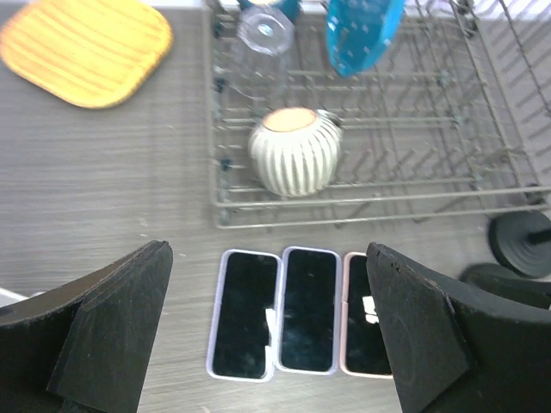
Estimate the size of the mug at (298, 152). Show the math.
Real size ≈ 9.8 cm
Endpoints: (249, 146), (339, 157)
Size in the image = √((339 - 249)² + (157 - 146)²) = 91 px
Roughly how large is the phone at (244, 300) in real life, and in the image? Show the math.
Real size ≈ 15.1 cm
Endpoints: (239, 380), (248, 250)
Size in the image = √((248 - 239)² + (380 - 250)²) = 130 px
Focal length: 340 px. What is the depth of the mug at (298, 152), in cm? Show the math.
Distance from the camera = focal length × real size / size in the image = 340 × 9.8 / 91 = 36.6 cm
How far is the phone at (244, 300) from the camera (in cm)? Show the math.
Distance from the camera = focal length × real size / size in the image = 340 × 15.1 / 130 = 39.5 cm
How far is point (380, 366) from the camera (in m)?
0.409
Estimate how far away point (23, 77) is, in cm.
47.1
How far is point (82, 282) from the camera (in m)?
0.094
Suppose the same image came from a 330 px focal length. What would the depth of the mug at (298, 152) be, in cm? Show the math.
Distance from the camera = focal length × real size / size in the image = 330 × 9.8 / 91 = 35.5 cm
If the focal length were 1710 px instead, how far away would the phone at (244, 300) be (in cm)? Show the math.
Distance from the camera = focal length × real size / size in the image = 1710 × 15.1 / 130 = 198.6 cm
